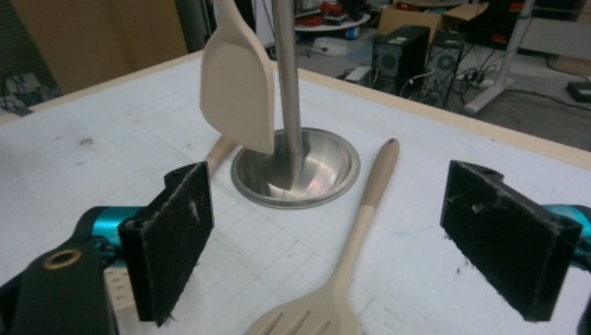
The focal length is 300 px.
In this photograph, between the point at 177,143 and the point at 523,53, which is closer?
the point at 177,143

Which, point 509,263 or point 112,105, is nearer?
point 509,263

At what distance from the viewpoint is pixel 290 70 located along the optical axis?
28.3cm

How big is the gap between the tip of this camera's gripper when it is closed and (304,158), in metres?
0.234

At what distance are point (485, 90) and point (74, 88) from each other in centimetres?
227.4

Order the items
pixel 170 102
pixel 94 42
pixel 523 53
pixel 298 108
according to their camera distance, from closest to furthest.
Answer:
pixel 298 108
pixel 170 102
pixel 94 42
pixel 523 53

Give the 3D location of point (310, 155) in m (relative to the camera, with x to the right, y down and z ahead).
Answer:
(0.016, -0.013, 0.349)

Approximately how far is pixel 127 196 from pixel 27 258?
0.096 meters

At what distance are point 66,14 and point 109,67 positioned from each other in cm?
30.0

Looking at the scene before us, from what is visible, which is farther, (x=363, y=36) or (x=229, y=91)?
(x=363, y=36)

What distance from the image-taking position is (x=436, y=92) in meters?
1.622

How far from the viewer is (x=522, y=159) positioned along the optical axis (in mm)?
331

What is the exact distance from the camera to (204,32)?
83.47 inches

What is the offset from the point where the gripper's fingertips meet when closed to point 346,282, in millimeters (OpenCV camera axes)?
(28, 78, 107)

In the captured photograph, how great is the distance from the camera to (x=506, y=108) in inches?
64.70

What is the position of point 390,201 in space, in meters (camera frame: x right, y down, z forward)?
(0.092, 0.034, 0.295)

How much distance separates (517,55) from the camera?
222.1cm

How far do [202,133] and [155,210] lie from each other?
1.211 feet

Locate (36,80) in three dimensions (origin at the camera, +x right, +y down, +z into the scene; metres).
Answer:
(-1.646, -0.548, 1.910)

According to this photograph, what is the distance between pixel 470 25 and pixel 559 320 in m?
2.750

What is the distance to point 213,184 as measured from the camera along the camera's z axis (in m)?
0.332

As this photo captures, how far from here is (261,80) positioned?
0.237 meters

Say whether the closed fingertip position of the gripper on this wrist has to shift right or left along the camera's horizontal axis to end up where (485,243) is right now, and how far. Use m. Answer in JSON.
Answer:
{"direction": "right", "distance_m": 0.040}

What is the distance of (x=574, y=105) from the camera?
5.309ft

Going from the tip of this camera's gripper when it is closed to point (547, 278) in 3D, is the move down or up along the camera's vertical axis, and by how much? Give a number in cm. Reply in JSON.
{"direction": "down", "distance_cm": 1.6}

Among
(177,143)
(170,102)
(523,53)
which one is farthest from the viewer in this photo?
(523,53)

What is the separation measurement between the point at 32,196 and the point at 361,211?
0.361 m
